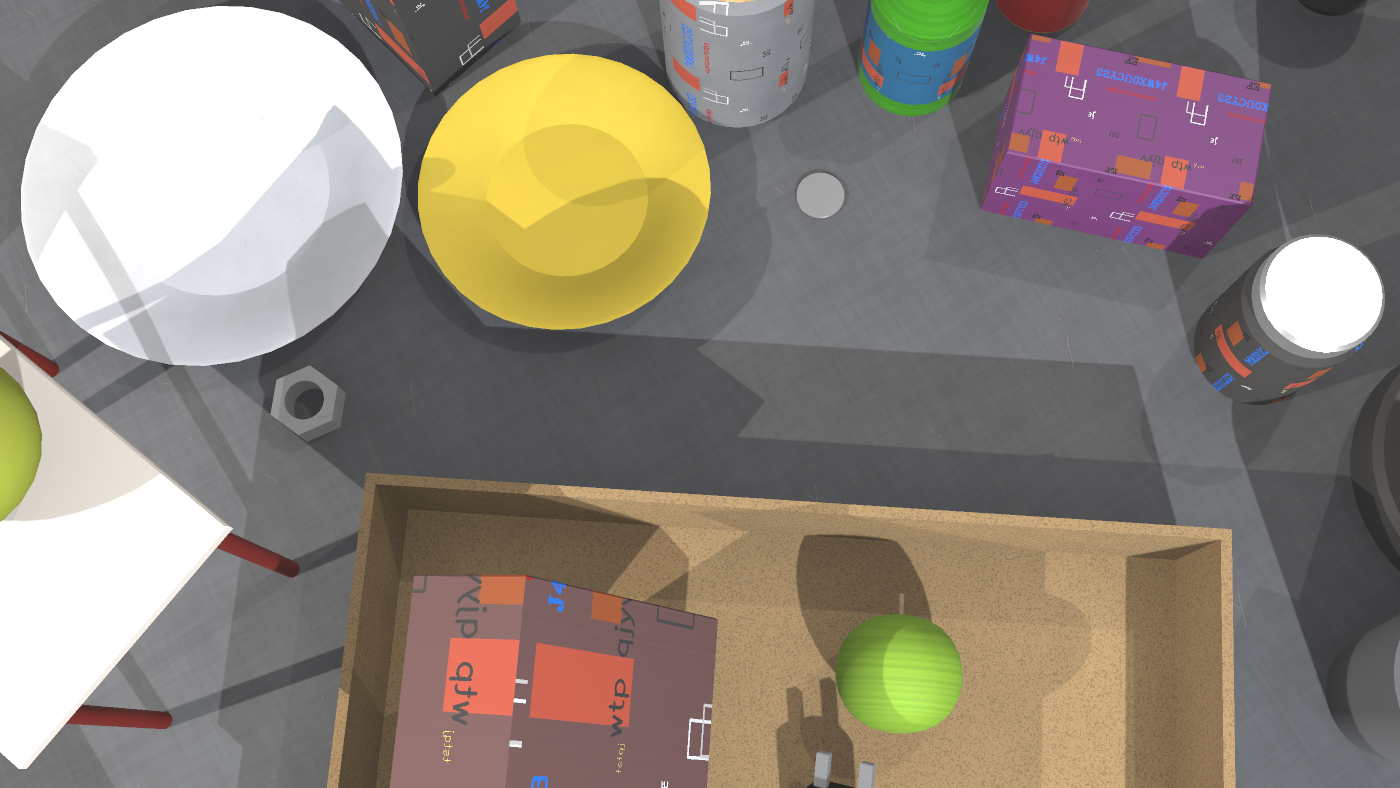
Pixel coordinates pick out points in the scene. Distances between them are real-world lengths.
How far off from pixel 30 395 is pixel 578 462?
0.269 m

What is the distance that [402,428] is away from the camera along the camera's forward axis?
781mm

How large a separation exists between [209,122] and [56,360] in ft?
0.499

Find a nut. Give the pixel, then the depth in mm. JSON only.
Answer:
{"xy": [291, 393], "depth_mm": 776}

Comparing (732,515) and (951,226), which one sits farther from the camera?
(951,226)

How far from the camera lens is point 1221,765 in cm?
66.2

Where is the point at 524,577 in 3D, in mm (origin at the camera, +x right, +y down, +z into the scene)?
(-70, 73, 595)

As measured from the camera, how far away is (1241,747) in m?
0.733

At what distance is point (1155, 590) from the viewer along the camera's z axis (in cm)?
74.9

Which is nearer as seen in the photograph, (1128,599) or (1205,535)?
(1205,535)

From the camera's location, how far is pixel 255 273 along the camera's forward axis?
2.621 feet

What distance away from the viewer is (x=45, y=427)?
1.996 ft

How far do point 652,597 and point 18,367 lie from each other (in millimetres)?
313

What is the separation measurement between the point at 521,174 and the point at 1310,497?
1.457 ft

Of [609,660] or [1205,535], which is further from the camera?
[1205,535]

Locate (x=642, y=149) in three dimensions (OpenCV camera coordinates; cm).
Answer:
(-3.1, -13.2, 80.8)

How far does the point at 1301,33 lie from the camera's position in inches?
32.37

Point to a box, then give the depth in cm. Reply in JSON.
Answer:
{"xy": [1126, 146], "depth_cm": 72.5}

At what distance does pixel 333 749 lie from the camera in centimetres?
66.9
